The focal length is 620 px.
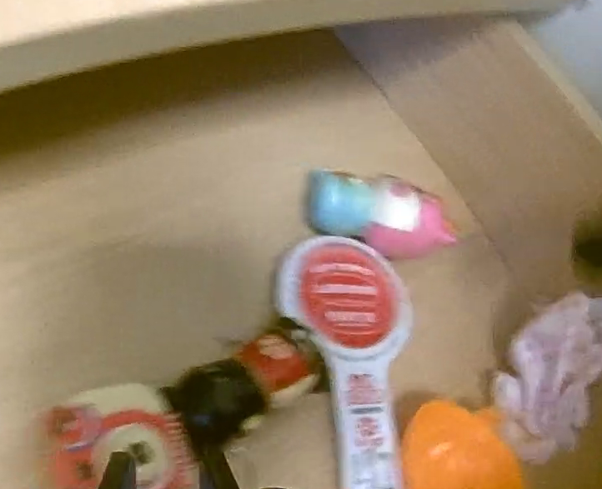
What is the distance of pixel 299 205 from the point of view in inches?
12.57

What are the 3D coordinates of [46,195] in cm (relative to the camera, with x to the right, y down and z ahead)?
(-11.4, -2.4, 26.6)

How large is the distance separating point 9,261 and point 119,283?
49mm

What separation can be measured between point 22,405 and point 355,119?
0.797 ft

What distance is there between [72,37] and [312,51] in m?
0.24

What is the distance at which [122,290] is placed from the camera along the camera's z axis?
25.9 cm

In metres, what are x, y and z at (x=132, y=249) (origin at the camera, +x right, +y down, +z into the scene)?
(-0.075, 0.002, 0.271)

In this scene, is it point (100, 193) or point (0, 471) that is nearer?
point (0, 471)

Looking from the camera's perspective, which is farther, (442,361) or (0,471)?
(442,361)

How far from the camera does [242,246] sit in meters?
0.29

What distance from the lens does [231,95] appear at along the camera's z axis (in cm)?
34.0

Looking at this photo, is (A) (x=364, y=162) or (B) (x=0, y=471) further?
(A) (x=364, y=162)

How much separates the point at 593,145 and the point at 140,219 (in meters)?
0.23

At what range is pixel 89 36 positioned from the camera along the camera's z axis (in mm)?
162

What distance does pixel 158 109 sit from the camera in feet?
1.03

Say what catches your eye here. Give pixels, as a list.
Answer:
- blurred red-and-white toy [117, 446]

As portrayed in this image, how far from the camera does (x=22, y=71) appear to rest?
6.07 inches

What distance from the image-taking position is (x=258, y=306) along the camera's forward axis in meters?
0.28
